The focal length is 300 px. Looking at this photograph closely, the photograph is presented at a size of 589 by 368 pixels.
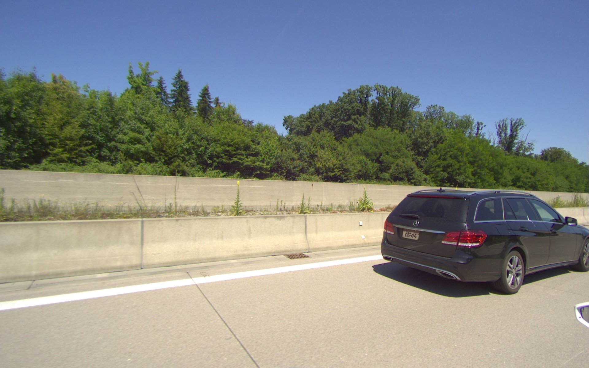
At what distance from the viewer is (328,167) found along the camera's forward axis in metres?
37.1

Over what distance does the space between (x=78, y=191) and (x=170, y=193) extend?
2.03m

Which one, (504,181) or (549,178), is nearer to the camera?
(504,181)

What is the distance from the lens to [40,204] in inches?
253

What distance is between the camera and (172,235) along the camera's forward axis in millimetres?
5752

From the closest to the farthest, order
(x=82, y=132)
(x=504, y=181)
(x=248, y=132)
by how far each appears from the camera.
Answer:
(x=82, y=132)
(x=248, y=132)
(x=504, y=181)

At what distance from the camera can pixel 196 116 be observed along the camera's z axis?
3116 cm

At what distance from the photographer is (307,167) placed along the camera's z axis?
122ft

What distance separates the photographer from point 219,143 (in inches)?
1259

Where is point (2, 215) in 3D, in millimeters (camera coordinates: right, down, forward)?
(-5485, 522, 5638)

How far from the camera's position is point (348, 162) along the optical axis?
38519 millimetres

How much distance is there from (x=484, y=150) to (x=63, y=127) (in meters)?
59.8

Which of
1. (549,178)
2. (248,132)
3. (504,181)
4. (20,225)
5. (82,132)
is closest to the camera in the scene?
(20,225)

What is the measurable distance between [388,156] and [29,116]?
151 feet

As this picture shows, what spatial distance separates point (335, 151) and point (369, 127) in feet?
65.3

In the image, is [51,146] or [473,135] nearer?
[51,146]

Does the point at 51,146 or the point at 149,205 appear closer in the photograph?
the point at 149,205

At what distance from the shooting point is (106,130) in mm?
27623

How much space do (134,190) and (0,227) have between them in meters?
2.98

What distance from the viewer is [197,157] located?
98.5 feet

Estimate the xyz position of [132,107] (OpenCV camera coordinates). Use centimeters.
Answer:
(-1576, -725, 2900)

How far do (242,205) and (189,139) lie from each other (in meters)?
25.0

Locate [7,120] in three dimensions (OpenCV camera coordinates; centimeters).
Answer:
(-2096, -459, 2191)
